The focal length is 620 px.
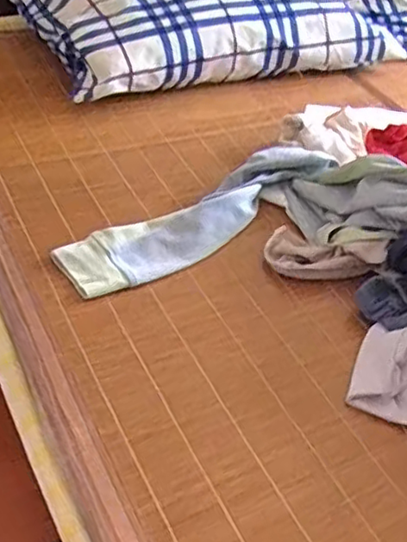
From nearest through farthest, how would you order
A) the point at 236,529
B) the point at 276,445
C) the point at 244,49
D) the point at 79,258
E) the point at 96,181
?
the point at 236,529, the point at 276,445, the point at 79,258, the point at 96,181, the point at 244,49

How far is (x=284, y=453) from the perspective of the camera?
577 millimetres

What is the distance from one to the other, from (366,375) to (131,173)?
465 mm

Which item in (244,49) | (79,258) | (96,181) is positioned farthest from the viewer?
(244,49)

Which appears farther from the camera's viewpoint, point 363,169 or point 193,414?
point 363,169

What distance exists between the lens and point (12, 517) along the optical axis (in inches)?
51.14

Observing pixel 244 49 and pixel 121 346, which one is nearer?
pixel 121 346

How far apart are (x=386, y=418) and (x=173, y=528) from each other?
9.28 inches

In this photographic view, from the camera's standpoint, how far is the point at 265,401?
622 millimetres

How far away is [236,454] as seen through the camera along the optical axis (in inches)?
22.53

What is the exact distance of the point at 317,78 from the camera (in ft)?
3.825

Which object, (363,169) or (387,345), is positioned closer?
(387,345)

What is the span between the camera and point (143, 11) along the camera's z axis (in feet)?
3.394

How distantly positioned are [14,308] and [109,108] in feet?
1.380

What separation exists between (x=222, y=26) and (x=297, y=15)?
5.88 inches

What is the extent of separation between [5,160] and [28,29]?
0.343m

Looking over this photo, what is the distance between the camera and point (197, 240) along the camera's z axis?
78.7 cm

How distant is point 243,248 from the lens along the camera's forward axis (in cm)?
78.5

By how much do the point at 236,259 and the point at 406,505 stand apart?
35.3 centimetres

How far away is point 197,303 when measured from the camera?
72.1 centimetres

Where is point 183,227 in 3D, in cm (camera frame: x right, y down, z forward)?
(-2.4, -5.4, 79.7)

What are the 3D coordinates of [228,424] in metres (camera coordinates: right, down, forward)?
(0.025, 0.149, 0.598)

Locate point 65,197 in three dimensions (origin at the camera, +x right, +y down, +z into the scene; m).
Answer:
(-0.178, -0.095, 0.847)
